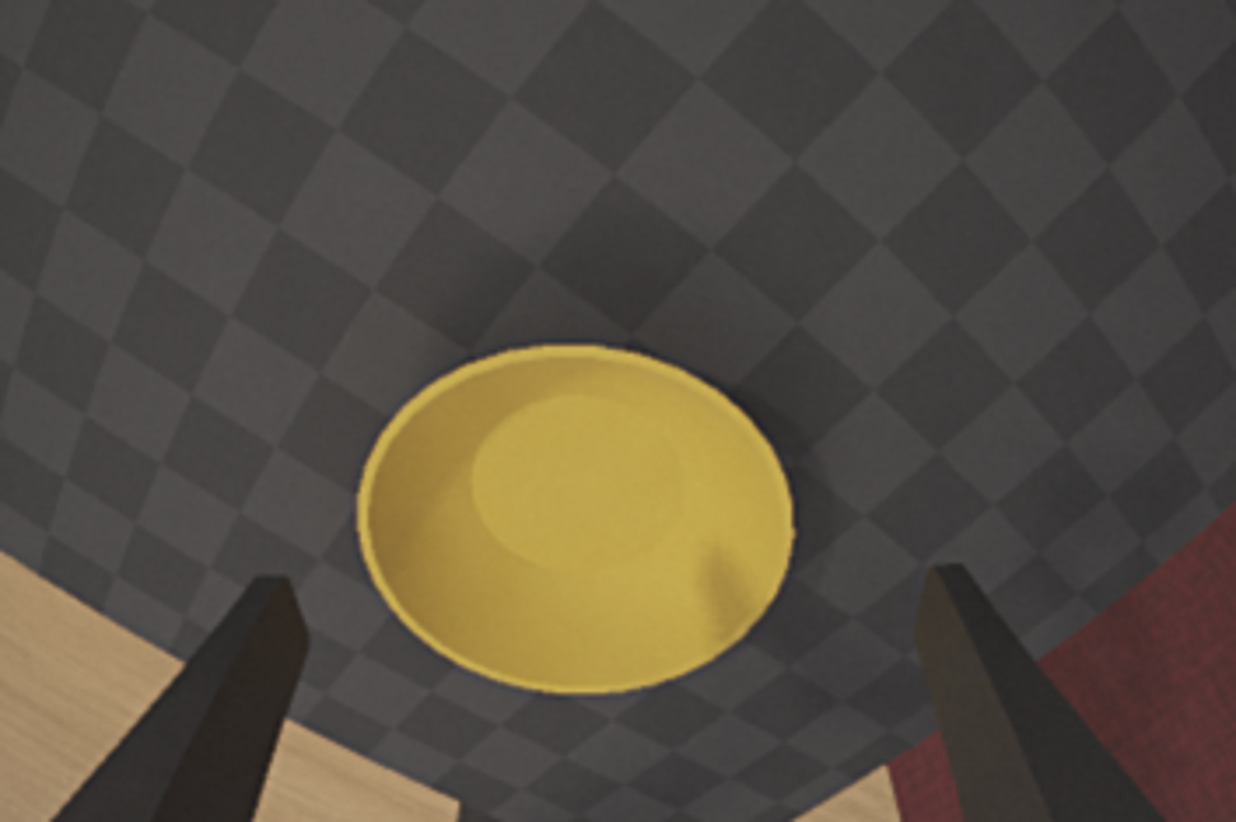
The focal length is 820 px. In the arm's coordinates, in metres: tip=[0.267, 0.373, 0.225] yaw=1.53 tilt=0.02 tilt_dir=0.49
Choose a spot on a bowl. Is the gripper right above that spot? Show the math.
Bowl: pixel (575, 519)
Spot straight below the gripper: (613, 290)
Gap right in the picture ≈ -0.015 m
Gap up in the picture ≈ -0.080 m
Picture right, in the arm's axes = (cos(yaw), sin(yaw)) = (cos(1.53), sin(1.53)) = (0.041, 0.999)
Picture up, in the arm's axes = (-sin(yaw), cos(yaw)) = (-0.999, 0.041)
Move = gap right × picture right + gap up × picture up = -0.015 × (0.041, 0.999) + (-0.080) × (-0.999, 0.041) = (0.079, -0.018) m
Target = tip + move = (0.267, 0.373) + (0.079, -0.018) = (0.346, 0.355) m
Length of the move = √(0.079² + (-0.018)²) = 0.081 m
Lined up (within 0.02 m)? 0.081 ≥ 0.02, so no
